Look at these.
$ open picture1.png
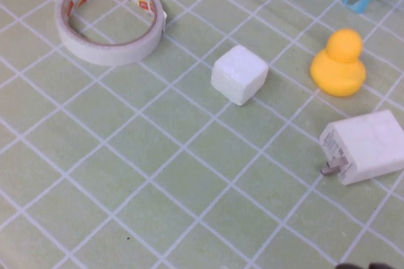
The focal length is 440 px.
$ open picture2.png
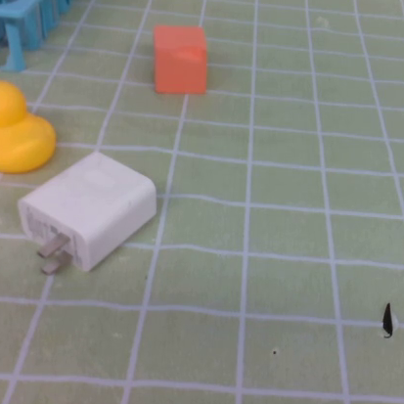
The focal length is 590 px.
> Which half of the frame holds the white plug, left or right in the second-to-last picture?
right
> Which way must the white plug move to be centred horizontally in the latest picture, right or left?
right
